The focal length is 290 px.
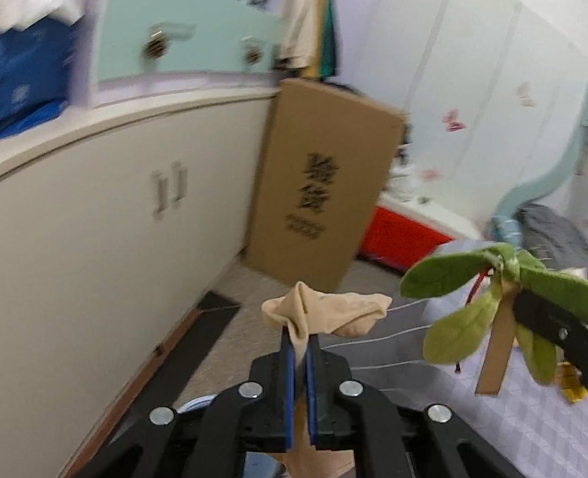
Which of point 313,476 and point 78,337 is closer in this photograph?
point 313,476

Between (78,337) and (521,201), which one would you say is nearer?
(78,337)

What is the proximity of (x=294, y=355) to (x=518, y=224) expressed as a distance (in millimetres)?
1756

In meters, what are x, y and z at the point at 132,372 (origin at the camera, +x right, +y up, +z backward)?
(-0.481, -0.384, -0.676)

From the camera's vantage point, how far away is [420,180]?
5.007ft

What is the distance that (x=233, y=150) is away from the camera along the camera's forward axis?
825 mm

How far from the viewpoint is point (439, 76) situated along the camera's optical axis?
120.7cm

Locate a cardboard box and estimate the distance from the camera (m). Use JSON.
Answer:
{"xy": [331, 183], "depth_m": 0.985}

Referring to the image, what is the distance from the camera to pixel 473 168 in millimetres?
1373

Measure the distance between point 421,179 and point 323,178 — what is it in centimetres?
84.6

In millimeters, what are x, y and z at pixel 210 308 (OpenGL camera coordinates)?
(-328, -267, -1054)

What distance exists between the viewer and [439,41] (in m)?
1.101

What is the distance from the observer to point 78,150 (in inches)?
12.72

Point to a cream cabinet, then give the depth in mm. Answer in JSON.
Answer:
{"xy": [85, 229], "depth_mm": 396}

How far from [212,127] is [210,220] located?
308 mm

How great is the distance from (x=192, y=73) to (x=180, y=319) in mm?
783

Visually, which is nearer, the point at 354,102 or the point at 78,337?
the point at 78,337

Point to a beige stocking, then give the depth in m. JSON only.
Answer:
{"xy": [331, 312], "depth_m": 0.118}

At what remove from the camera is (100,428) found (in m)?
0.541

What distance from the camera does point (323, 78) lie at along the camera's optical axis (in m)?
1.111
